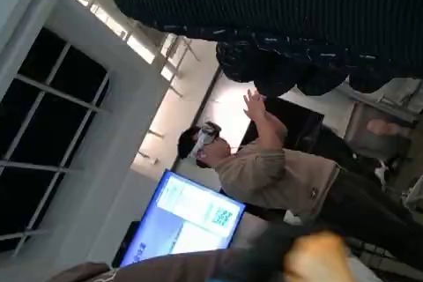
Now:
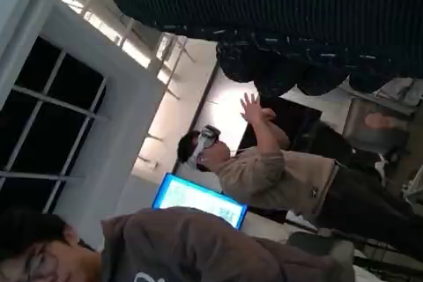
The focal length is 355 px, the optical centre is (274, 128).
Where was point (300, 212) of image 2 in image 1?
[299, 213]
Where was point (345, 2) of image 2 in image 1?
on the gripper
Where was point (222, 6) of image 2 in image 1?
on the gripper
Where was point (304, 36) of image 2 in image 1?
on the gripper
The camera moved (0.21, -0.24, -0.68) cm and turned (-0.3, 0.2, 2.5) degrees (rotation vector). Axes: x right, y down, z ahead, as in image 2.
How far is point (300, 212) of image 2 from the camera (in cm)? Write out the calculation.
In image 1: (299, 213)
Lens distortion: small
Without the rotation = (299, 213) rotated by (0.3, -0.2, -2.5) degrees = (301, 210)
Parallax in y = 210 - 212 = -2 px, too small to triangulate
Estimated depth ≈ 137.7 cm
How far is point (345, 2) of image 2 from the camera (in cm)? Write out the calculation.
In image 1: it moves with the camera, so can't triangulate
Estimated depth ≈ 7.2 cm
